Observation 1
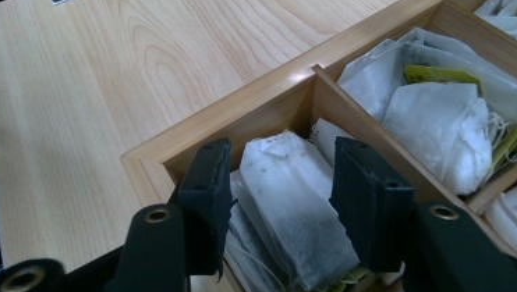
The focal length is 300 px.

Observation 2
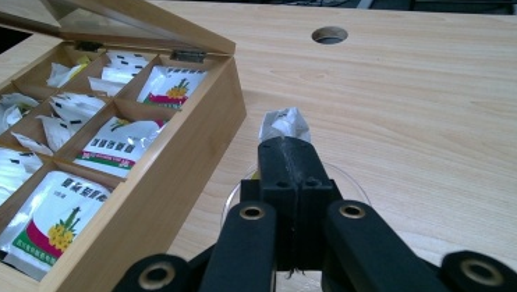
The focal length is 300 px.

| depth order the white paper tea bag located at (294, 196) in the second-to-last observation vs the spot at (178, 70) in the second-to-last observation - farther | The spot at (178, 70) in the second-to-last observation |
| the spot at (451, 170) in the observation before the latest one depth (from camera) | 4.2 inches |
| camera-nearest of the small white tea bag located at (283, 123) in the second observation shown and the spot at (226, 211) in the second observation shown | The small white tea bag located at (283, 123) in the second observation shown |
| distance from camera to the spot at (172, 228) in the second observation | 9.4 inches |
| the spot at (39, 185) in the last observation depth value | 8.3 inches |
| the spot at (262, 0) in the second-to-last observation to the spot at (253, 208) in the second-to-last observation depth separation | 5.4 inches |
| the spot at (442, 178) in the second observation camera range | 9.8 inches |
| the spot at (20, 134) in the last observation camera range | 10.1 inches |
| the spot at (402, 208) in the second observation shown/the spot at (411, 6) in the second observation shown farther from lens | The spot at (411, 6) in the second observation shown |
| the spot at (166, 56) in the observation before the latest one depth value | 9.1 inches |
